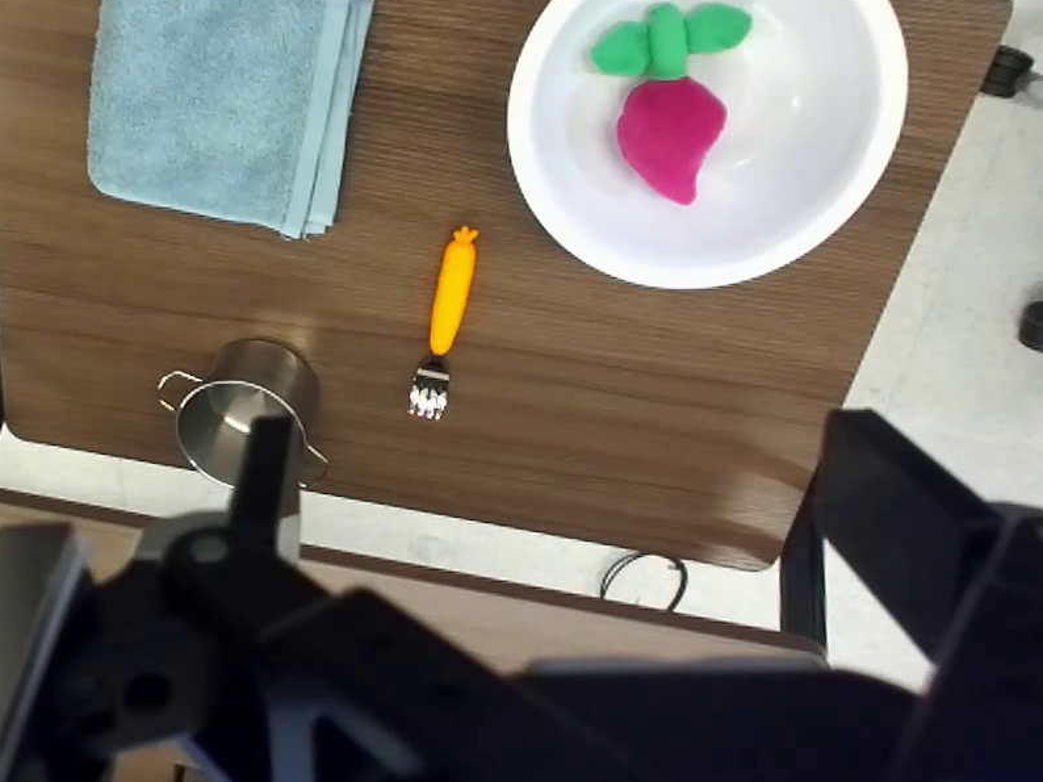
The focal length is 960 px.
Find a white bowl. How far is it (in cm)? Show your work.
Pixel: (808, 83)
Edge pixels: (509, 101), (904, 101)
Size in pixels = 904 − 509 = 395 px
True size ≈ 20.8 cm
Distance = focal length × true size / size in pixels = 960 × 20.8 / 395 = 50.6 cm
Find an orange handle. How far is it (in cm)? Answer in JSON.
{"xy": [457, 254], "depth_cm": 64.4}
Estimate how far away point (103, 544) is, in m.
0.638
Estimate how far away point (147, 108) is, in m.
0.611
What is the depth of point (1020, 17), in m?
1.161
